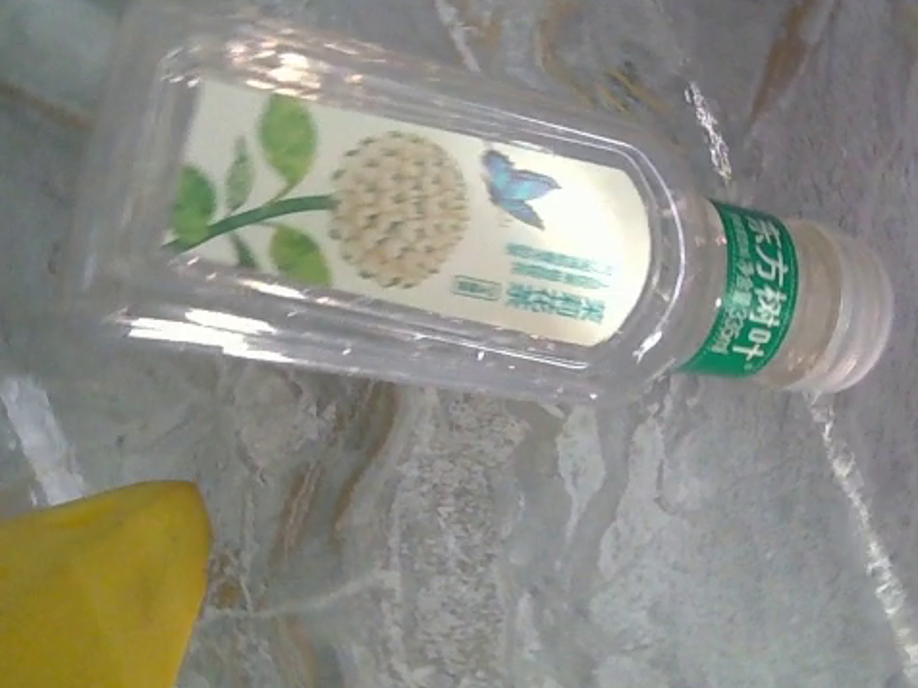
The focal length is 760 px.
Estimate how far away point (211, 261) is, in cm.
11.0
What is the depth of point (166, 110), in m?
0.109
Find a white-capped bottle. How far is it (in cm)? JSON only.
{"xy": [303, 197], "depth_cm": 11.4}
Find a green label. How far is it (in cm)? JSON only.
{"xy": [762, 263], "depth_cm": 15.9}
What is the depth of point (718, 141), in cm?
20.7
